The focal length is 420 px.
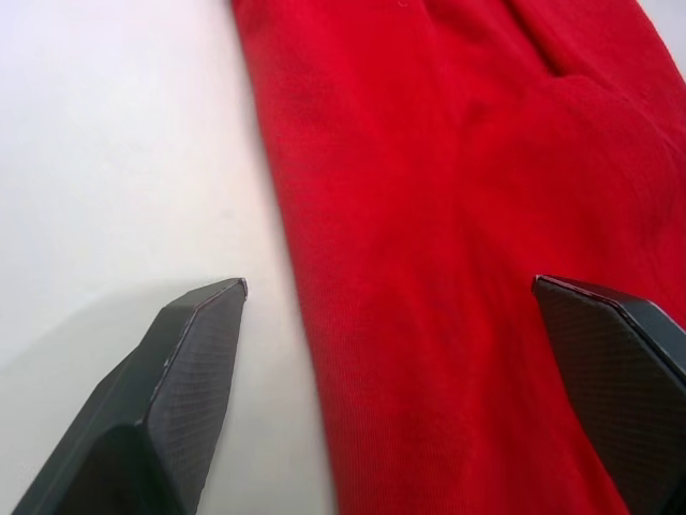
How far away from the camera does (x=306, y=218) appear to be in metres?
0.104

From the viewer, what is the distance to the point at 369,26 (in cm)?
13.6

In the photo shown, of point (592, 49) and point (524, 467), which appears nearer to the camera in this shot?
point (524, 467)

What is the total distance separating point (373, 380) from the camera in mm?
89

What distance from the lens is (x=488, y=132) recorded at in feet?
0.431

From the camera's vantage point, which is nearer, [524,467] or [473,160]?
[524,467]

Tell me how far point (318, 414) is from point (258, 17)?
0.403ft

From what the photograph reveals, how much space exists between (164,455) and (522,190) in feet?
0.363

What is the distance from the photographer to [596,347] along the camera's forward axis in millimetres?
75

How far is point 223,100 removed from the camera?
0.131m

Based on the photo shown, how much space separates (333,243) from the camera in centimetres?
10.1

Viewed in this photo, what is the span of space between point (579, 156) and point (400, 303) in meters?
0.074

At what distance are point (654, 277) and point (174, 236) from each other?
13.2 cm

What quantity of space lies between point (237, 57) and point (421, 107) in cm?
6.3

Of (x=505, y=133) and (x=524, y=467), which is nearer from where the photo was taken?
(x=524, y=467)

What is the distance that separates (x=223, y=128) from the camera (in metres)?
0.127

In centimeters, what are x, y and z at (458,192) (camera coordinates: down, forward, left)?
(-1.8, 12.0, -3.3)

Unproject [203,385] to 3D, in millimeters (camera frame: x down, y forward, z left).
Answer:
(22, 72, 24)

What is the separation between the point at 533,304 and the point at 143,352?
0.295 ft

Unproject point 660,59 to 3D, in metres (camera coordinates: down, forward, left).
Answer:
(-0.072, 0.151, -0.115)

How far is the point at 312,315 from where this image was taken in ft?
0.318
